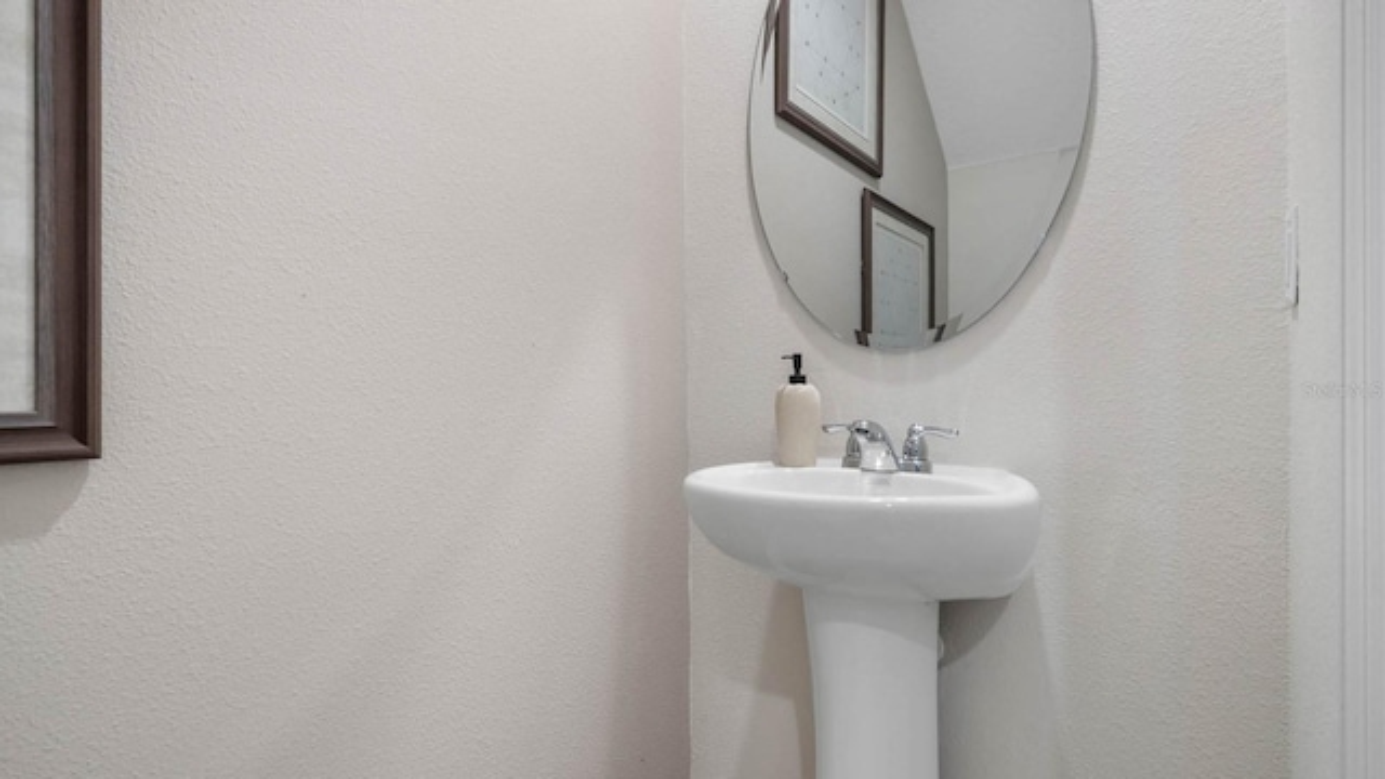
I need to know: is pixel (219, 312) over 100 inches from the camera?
no
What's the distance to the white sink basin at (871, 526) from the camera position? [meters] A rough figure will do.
Roughly 1.13 meters.
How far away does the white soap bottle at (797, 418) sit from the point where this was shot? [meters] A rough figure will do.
About 1.49 meters from the camera.
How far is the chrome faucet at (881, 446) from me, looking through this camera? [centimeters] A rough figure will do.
Close to 144 centimeters.
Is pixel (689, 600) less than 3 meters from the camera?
yes
